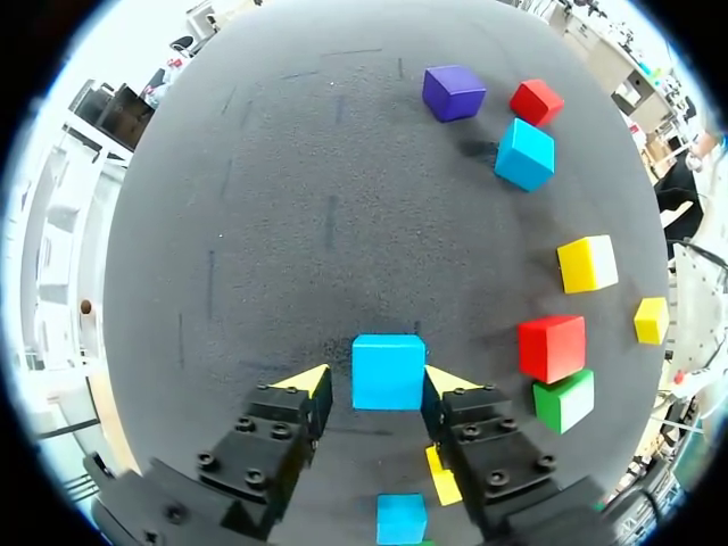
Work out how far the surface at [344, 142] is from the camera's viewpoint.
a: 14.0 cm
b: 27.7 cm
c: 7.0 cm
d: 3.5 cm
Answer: a
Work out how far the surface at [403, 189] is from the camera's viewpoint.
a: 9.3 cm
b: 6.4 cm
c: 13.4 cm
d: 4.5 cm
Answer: c
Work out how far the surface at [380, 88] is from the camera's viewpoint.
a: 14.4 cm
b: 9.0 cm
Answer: a
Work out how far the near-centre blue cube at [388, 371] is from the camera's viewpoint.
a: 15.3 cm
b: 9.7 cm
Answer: b
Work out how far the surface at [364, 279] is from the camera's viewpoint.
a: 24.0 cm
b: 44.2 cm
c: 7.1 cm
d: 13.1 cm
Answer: d
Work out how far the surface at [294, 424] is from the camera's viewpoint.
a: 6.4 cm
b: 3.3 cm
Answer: a
